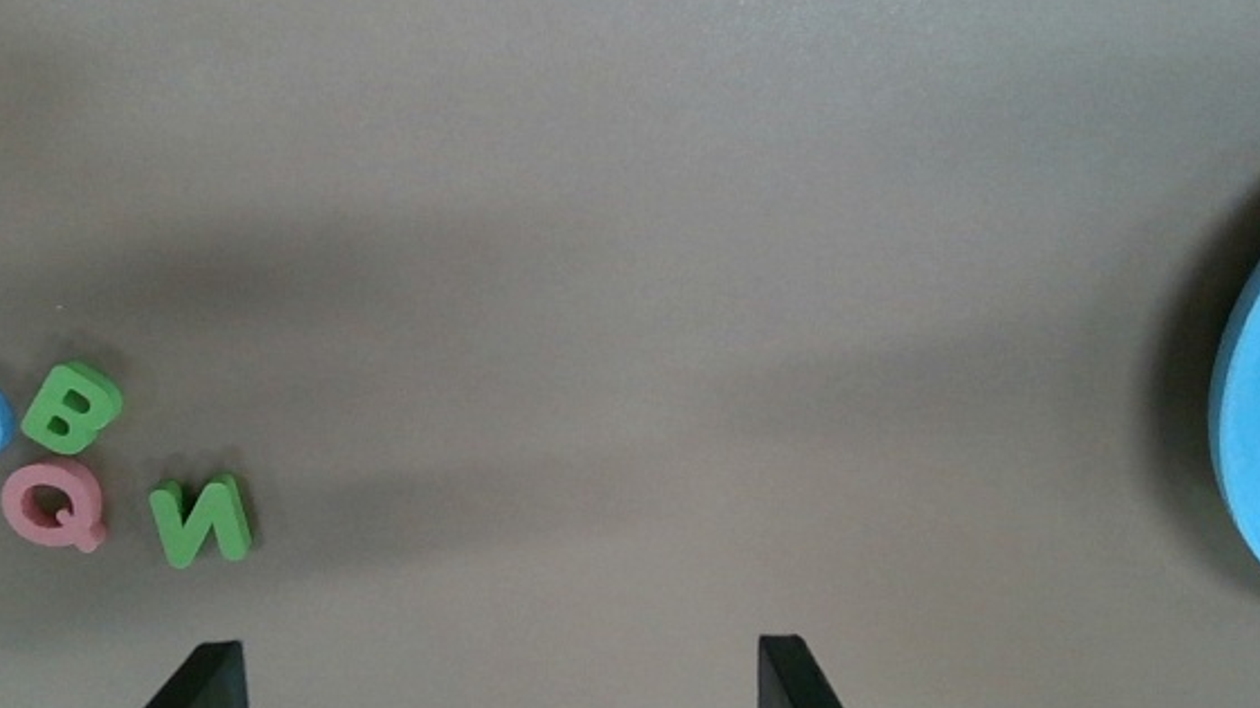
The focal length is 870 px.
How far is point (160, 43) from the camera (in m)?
0.275
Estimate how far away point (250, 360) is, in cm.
30.4
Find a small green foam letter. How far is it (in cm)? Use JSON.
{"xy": [218, 513], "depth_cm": 31.0}
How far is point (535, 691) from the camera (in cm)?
34.2
